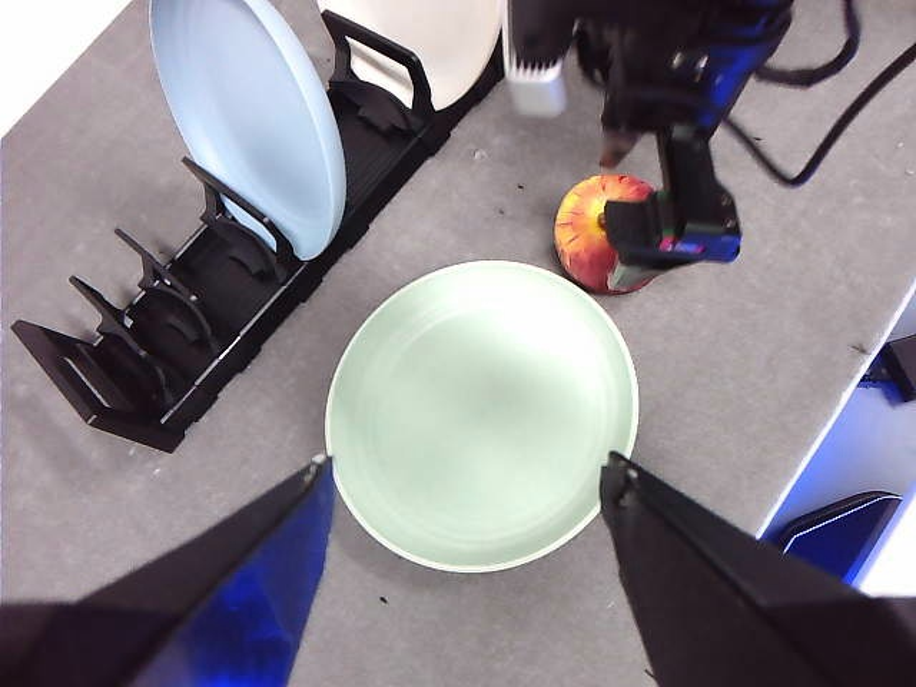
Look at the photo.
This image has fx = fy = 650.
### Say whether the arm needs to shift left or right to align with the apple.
right

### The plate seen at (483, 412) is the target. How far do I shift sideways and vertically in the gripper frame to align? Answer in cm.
right: 0.9, down: 12.1

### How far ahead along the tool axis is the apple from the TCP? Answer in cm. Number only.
27.9

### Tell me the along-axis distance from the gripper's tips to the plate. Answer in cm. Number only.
27.2

